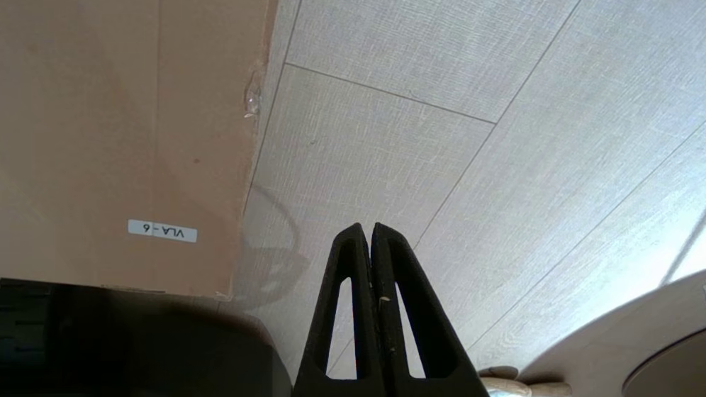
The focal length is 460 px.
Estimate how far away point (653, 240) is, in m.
0.57
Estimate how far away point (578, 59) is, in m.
0.38
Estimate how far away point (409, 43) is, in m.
0.36
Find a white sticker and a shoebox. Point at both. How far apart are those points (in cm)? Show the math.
White sticker: at (147, 228), depth ≈ 27.8 cm
Shoebox: at (65, 116), depth ≈ 22.8 cm
Offset across the image ≈ 5.8 cm
Depth offset = 27.8 − 22.8 = 5.0 cm
Straight-line distance = √(offset across the image² + depth offset²) = √(5.8² + 5.0²) = 7.7 cm
